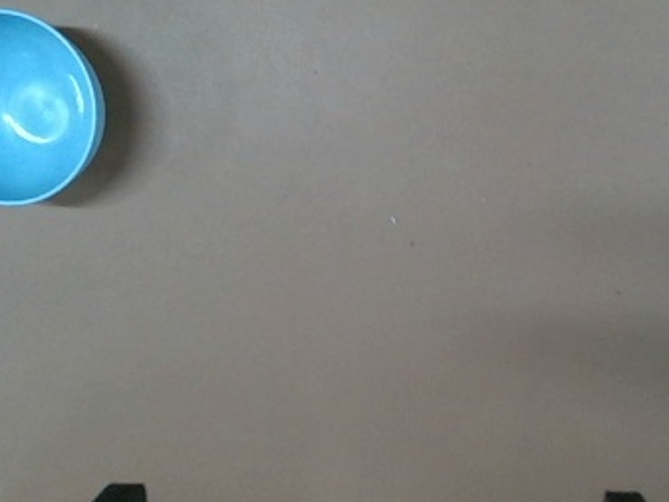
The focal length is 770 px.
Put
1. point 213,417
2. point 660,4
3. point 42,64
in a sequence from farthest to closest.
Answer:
1. point 213,417
2. point 42,64
3. point 660,4

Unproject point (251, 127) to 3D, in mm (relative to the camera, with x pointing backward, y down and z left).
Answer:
(-589, -93, 61)

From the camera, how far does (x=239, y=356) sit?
2.032 ft

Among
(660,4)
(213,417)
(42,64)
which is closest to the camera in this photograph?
(660,4)

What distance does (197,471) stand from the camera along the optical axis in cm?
64.0

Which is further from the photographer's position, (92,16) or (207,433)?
(207,433)

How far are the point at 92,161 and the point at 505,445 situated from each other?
38.9 cm

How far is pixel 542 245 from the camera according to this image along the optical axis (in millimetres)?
569

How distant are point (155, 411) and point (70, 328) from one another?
9.4 centimetres

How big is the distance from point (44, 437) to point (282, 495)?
0.654 ft

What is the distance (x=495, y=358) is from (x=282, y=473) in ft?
0.640

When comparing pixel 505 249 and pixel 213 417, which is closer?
pixel 505 249

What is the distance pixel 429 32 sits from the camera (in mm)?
557

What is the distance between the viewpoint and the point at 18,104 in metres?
0.599

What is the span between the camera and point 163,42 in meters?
0.589

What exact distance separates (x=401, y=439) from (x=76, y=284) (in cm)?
28.3

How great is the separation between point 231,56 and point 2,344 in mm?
295

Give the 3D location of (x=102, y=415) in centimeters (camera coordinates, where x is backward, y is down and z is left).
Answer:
(-64.5, 13.2, 18.5)

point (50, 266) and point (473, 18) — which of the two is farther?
point (50, 266)

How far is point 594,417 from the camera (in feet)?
1.915

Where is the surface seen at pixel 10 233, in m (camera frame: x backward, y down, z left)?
(-0.632, -0.014, 0.251)

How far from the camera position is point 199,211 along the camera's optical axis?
23.84 inches

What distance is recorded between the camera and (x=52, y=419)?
652 millimetres
